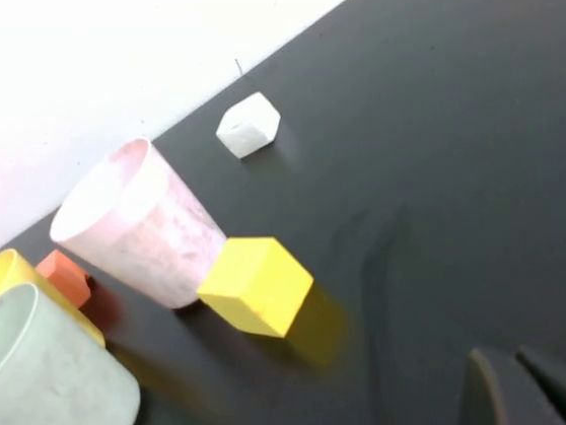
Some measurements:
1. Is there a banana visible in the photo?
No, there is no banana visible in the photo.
2. Can you see whether the spot at <403, 12> or the spot at <46, 66> is farther from the camera?
spot at <46, 66>
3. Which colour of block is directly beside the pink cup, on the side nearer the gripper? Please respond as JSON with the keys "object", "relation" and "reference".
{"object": "yellow block", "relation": "next to", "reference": "pink cup"}
4. how far away is the pink cup at <145, 225> from the camera in this shot
Use cm. Digits only.
33.1
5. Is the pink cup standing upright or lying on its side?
Standing upright
6. Give me the range from the camera to the spot at <134, 314>. Use cm. Digits only.
40.9
7. Give me the depth of the spot at <1, 60>. Use cm. Digits only.
58.3
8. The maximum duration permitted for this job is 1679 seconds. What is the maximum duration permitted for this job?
1679 seconds
